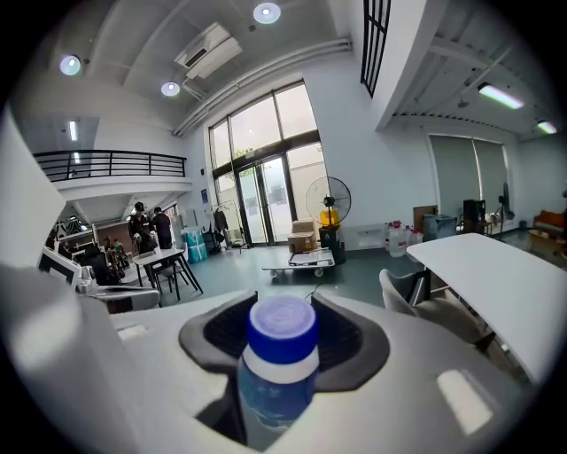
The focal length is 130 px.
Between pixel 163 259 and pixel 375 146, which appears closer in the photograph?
pixel 163 259

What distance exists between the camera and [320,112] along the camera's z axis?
2.453 meters

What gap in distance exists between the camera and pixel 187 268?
1669 mm

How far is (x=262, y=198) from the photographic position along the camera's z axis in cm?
363.7

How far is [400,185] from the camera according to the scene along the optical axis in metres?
2.132

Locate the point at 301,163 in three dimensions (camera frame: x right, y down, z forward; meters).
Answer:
(0.431, -1.535, 3.121)

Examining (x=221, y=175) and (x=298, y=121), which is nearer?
(x=298, y=121)

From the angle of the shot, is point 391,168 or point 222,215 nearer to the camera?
point 391,168

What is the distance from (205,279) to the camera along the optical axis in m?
2.275

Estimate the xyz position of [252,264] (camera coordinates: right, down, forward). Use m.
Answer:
(-0.686, 0.833, 2.749)

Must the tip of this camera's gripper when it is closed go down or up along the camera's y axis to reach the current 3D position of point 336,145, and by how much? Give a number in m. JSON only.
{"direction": "up", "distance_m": 1.745}

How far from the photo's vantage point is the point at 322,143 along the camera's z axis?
8.516 ft

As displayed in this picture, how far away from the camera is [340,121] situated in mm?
2338

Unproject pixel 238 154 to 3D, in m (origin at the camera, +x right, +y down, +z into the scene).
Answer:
(-1.388, -2.167, 3.696)

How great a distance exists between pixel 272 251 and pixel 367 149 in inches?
127.14

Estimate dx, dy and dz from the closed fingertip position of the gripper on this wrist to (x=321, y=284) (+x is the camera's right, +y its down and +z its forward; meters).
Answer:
(0.500, 0.730, 1.565)

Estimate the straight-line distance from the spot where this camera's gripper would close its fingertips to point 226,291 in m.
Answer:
2.151

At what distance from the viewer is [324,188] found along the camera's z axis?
2326mm

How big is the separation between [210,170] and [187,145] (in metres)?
1.678

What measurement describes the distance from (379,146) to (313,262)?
2.637m

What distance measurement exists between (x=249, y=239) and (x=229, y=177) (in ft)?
6.725

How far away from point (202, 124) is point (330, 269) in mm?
5704

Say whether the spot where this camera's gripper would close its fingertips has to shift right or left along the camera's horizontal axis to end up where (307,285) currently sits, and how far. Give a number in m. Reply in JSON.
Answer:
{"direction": "right", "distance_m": 0.324}

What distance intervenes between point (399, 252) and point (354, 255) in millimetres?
785

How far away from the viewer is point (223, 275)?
239.1 cm

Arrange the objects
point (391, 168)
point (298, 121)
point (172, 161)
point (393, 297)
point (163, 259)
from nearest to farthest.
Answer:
point (393, 297), point (163, 259), point (391, 168), point (298, 121), point (172, 161)

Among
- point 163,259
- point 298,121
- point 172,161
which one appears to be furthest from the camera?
point 172,161
